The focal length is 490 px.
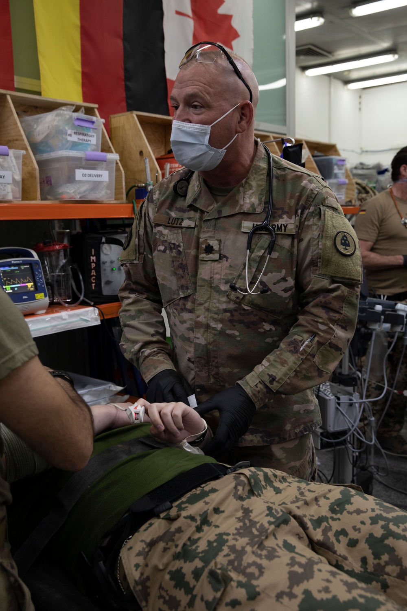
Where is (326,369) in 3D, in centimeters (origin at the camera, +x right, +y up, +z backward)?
(36, -19, -144)

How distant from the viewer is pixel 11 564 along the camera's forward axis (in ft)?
3.00

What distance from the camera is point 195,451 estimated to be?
136cm

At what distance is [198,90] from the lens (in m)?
1.44

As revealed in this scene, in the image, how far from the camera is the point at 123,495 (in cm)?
111

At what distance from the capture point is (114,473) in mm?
1181

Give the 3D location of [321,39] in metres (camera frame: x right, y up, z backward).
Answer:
(2.02, 4.53, -8.36)

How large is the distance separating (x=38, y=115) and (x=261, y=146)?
145 centimetres

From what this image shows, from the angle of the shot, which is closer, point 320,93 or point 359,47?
point 359,47

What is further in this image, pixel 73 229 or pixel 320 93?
pixel 320 93

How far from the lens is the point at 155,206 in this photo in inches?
66.0

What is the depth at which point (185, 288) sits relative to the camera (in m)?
1.58

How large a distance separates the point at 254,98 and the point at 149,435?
107 centimetres

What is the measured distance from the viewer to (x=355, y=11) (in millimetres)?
7086

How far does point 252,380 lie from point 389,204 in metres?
2.62

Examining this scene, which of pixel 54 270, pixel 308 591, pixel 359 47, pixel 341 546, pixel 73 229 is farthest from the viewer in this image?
pixel 359 47

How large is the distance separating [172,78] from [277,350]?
3.12m

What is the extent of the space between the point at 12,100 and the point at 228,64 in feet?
5.42

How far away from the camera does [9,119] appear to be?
2441 millimetres

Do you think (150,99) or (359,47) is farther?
(359,47)

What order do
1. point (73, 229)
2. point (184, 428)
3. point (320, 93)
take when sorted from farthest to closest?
point (320, 93), point (73, 229), point (184, 428)

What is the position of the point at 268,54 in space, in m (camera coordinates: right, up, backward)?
(0.63, 2.44, -4.77)

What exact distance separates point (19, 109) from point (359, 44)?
7.90 m
